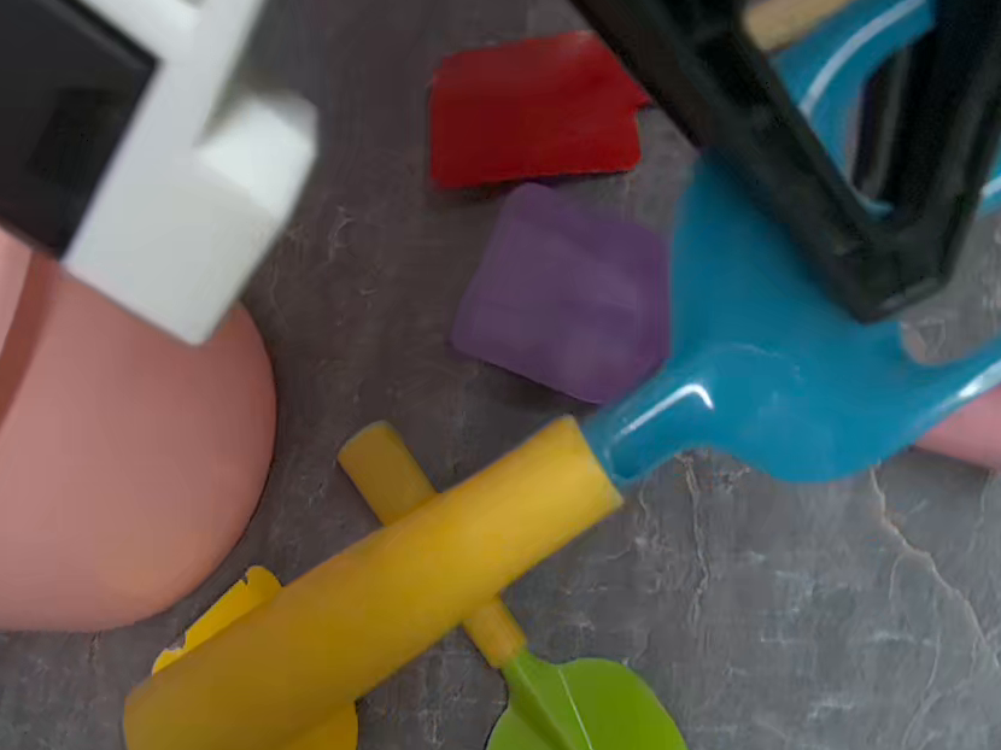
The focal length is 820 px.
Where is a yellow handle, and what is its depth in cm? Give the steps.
Position in the image: (382, 601)
Endpoints: (331, 560), (400, 664)
Size in pixels = sqrt((400 - 331)^2 + (664 - 560)^2) = 125 px
Actual size: about 2.1 cm
Distance = focal length * actual size / size in pixels = 820 * 2.1 / 125 = 13.8 cm
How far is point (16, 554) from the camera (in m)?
0.27
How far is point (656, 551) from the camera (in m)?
0.30
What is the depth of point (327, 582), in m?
0.14
